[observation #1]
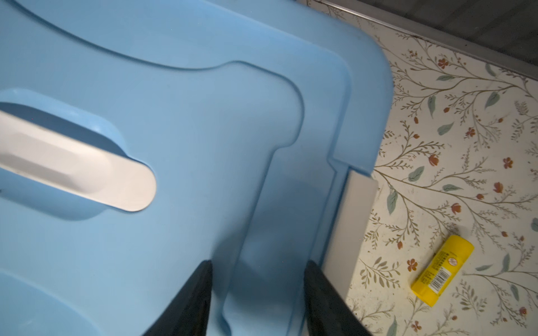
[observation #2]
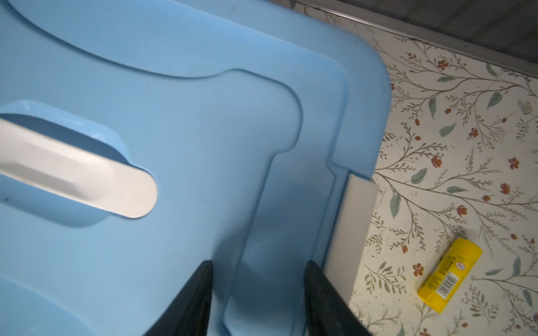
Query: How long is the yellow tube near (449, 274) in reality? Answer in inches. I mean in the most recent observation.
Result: 3.8 inches
